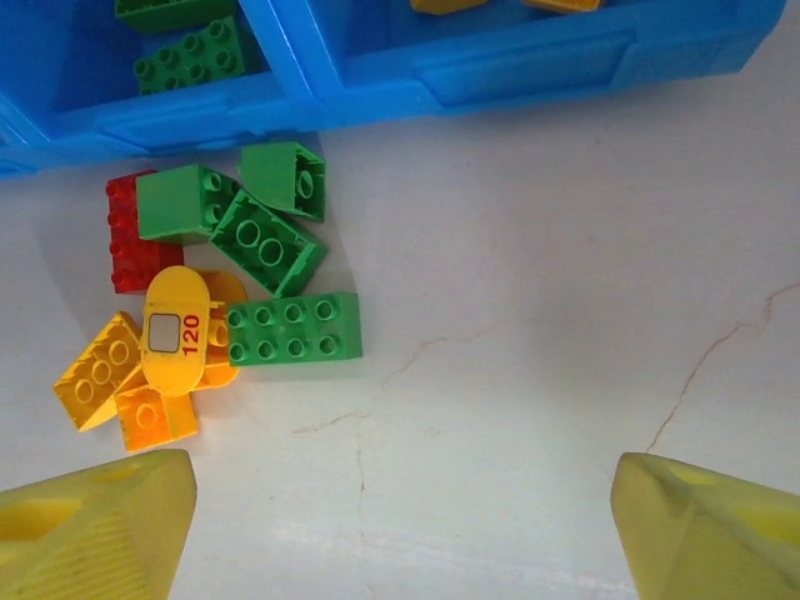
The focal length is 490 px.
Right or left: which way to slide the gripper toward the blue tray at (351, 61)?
left
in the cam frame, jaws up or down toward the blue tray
up
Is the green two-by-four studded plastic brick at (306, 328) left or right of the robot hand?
left
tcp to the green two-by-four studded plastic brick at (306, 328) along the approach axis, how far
about 0.129 metres
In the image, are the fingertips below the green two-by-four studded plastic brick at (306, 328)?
yes
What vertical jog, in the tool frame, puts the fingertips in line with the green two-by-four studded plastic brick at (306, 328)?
down 0.042 metres
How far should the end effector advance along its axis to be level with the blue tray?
about 0.136 metres
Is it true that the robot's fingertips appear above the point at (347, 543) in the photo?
yes
